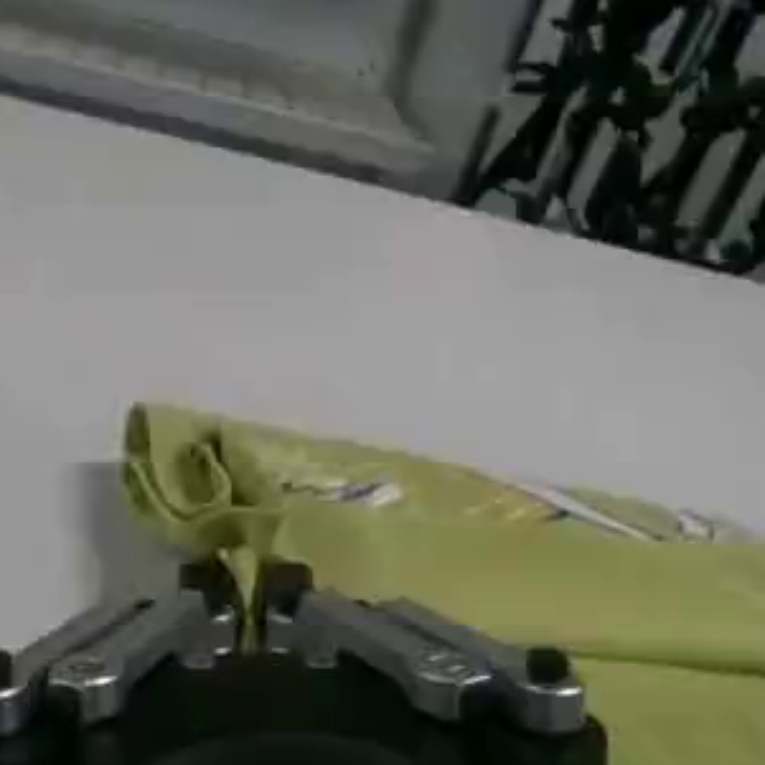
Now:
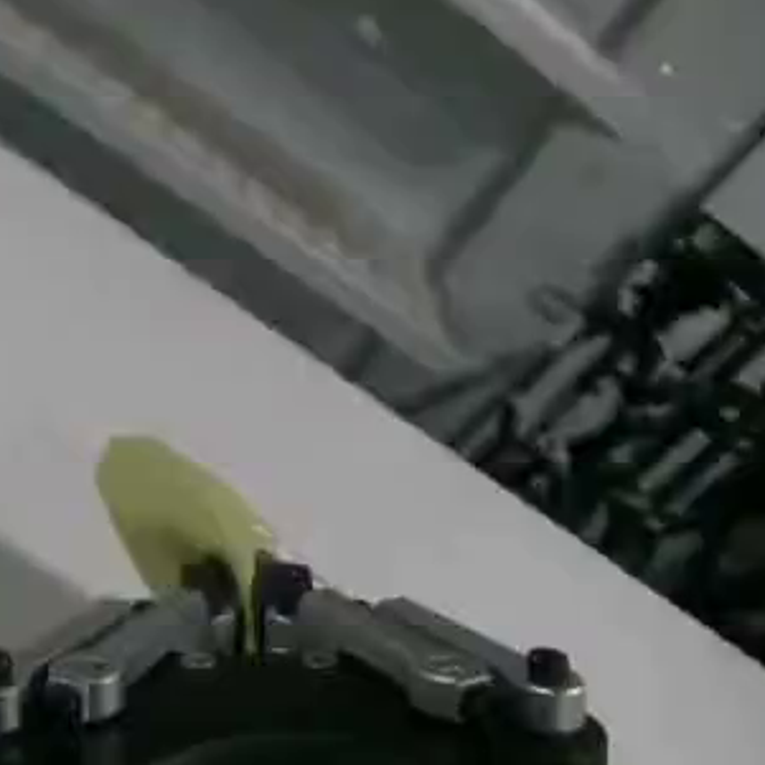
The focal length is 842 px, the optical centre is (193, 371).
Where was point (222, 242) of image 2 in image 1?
hidden
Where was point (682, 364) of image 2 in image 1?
[664, 68]
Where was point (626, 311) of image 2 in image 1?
[596, 47]
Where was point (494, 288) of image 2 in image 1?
[443, 72]
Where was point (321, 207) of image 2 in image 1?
[256, 71]
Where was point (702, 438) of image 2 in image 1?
[728, 145]
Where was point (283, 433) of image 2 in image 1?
[167, 196]
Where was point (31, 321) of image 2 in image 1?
out of view
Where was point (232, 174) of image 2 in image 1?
[148, 65]
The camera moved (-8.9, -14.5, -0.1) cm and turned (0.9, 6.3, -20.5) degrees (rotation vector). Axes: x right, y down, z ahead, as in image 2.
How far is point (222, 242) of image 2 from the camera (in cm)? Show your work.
Same point in image 1: hidden, so can't triangulate
Depth by eye ≈ 141.4 cm
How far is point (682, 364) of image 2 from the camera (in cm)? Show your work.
Same point in image 1: (664, 68)
Lens distortion: small
Corrected for the turn = (664, 68) rotated by (-0.9, -6.3, 20.5) degrees = (617, 256)
Disparity in y = 256 - 364 = -108 px
Pixels from centre = 256 - 371 = -115 px
Depth = (focal length · move down - pixels from centre · move ahead) / disparity = (842 · (-14.5) - (-115) · (-0.1)) / (-108) = (-12209 - 11.5) / (-108) = -12220.5 / (-108) = 113.2 cm
